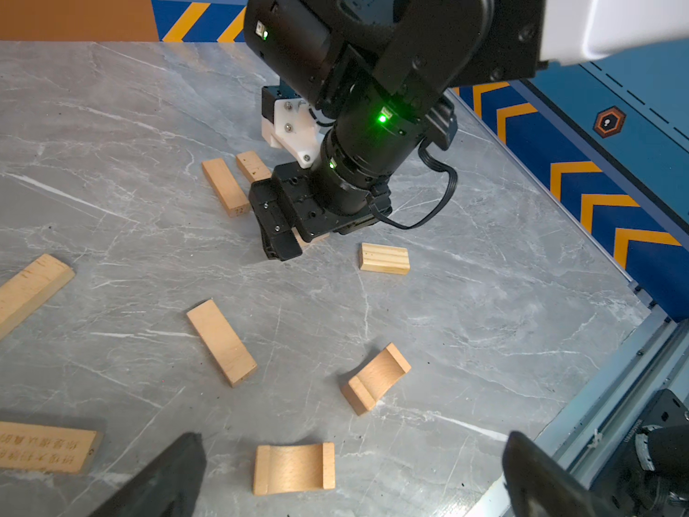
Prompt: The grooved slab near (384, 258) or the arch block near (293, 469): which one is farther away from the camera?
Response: the grooved slab

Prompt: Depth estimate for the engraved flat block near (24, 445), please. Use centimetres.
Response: roughly 21.0 centimetres

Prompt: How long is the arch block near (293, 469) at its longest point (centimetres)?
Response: roughly 5.9 centimetres

